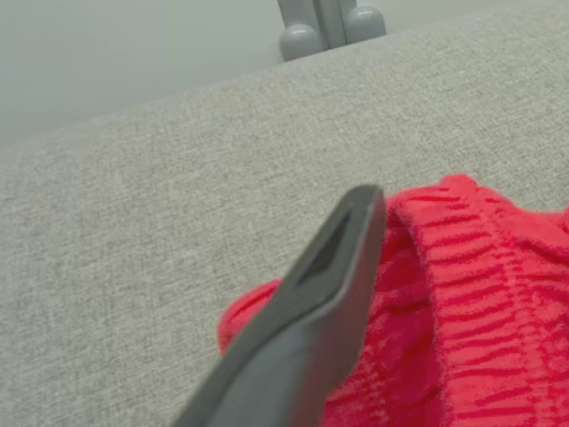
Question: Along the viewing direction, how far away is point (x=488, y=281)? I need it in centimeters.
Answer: 10.3 centimeters

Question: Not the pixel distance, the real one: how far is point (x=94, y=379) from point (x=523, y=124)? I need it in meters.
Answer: 0.173 meters

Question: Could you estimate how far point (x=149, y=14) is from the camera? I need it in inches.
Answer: 22.8 inches

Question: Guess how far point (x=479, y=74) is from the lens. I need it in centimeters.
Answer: 27.0 centimeters

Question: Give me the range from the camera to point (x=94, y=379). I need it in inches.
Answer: 7.9 inches

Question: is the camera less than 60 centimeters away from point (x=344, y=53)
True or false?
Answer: True

